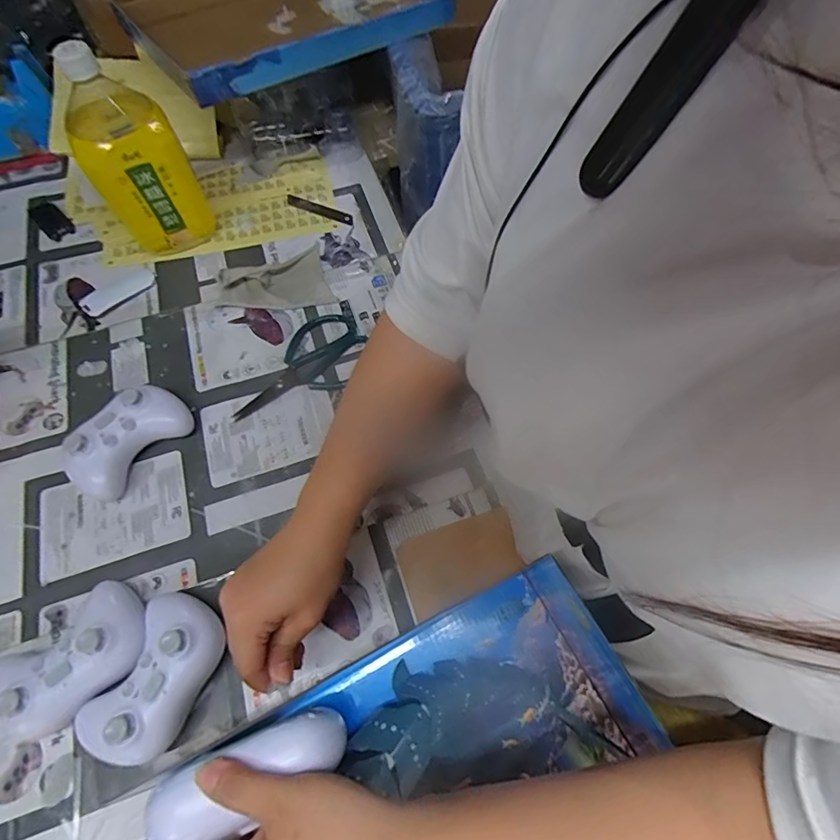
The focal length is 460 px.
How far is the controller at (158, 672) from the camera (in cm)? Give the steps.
Edges: (203, 602), (102, 763)
Physical span ~ 14.3 cm
Apparent span = sqrt((203 - 102)**2 + (763 - 602)**2) = 190 px
Distance from the camera = focal length * physical span / apparent span = 460 * 14.3 / 190 = 34.6 cm
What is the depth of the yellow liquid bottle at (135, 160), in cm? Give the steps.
Edges: (72, 40), (178, 252)
Physical span ~ 25.0 cm
Apparent span = sqrt((178 - 72)**2 + (252 - 40)**2) = 237 px
Distance from the camera = focal length * physical span / apparent span = 460 * 25.0 / 237 = 48.5 cm
